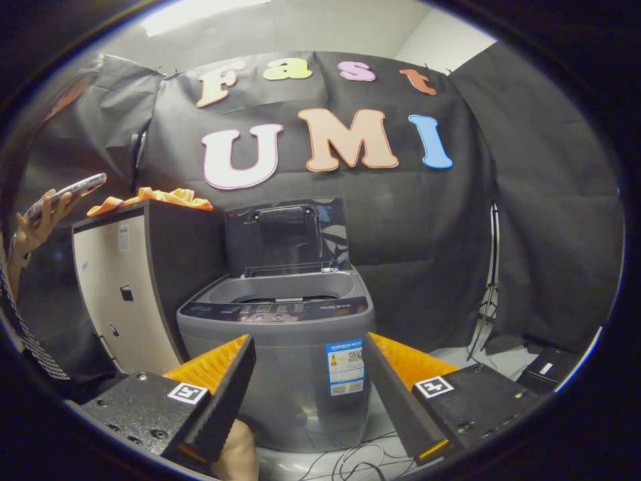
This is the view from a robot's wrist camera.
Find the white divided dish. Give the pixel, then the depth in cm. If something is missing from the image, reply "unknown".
unknown
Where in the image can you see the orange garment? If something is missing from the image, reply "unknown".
(145, 193)
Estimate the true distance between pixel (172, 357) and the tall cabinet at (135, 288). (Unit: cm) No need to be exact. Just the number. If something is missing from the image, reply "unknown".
19
